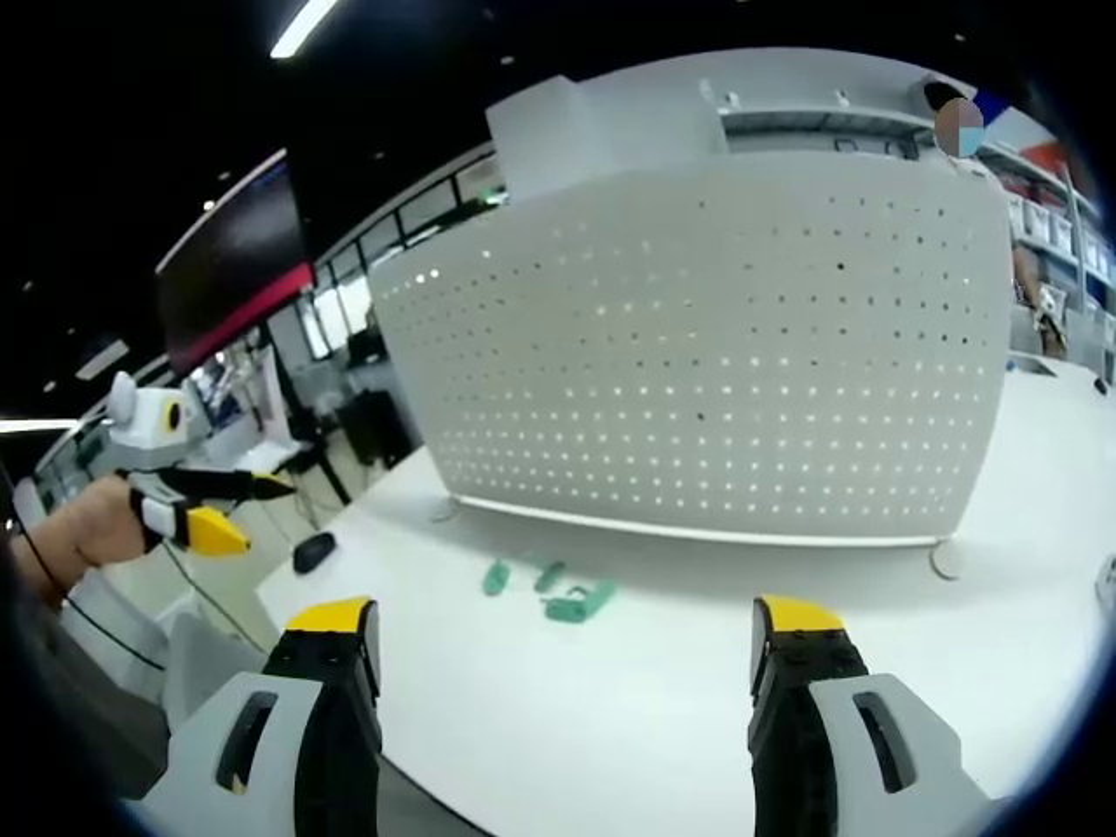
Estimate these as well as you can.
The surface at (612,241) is 31.8 cm above the table.
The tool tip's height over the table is 20.0 cm.
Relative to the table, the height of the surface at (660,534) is 0.0 cm.
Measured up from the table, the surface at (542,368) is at 21.1 cm.
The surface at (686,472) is 9.2 cm above the table.
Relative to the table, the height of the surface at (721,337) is 22.8 cm.
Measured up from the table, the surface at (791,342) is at 22.2 cm.
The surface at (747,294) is 26.2 cm above the table.
